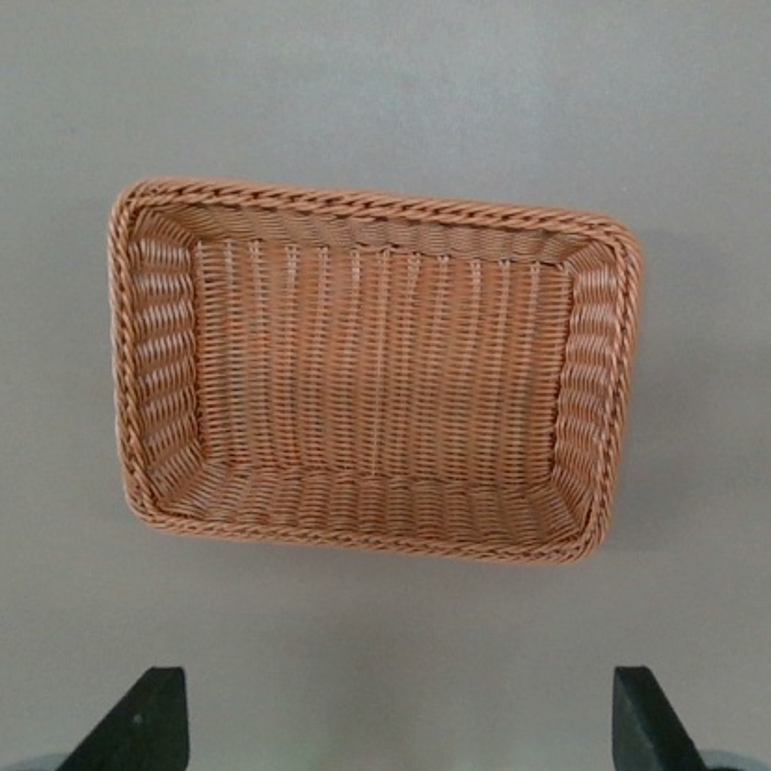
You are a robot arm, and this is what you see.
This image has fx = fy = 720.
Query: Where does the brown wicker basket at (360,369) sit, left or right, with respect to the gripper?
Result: left
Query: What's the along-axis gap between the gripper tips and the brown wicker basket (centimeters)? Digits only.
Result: 38.8
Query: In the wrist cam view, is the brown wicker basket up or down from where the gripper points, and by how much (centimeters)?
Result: up 5.9
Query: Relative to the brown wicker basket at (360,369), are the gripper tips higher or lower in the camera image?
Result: lower
